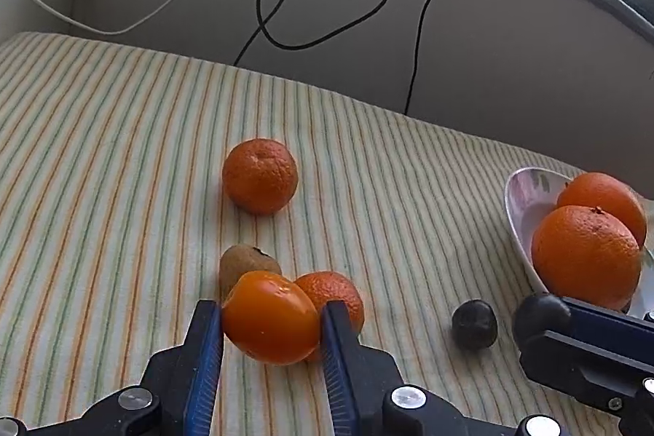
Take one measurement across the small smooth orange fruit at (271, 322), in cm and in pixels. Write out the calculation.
Actual size ~ 2.3 cm
Endpoints: (252, 357), (294, 282)
Size in pixels = sqrt((294 - 252)**2 + (357 - 282)**2) = 86 px
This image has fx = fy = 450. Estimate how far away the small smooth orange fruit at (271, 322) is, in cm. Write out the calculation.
Distance from the camera = focal length * actual size / size in pixels = 450 * 2.3 / 86 = 12.0 cm
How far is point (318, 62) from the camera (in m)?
0.467
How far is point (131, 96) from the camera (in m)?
0.276
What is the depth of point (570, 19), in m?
0.424
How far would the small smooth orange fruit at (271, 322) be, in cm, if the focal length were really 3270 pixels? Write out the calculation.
Distance from the camera = focal length * actual size / size in pixels = 3270 * 2.3 / 86 = 87.5 cm
